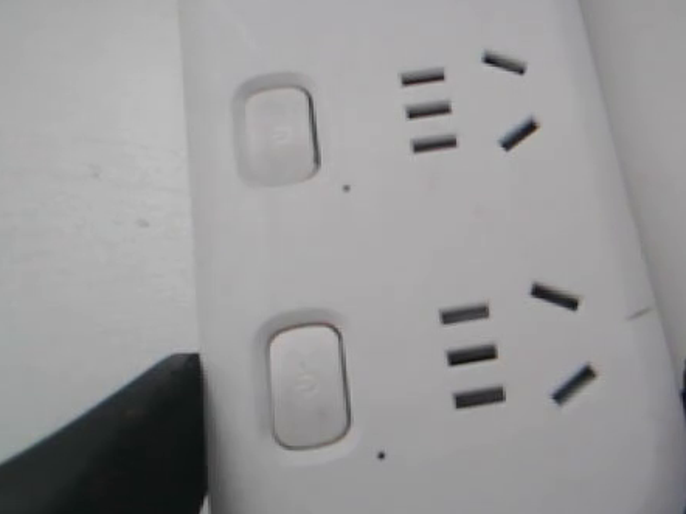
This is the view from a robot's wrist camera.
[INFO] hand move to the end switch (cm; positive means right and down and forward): -2.0, -1.4, -0.6
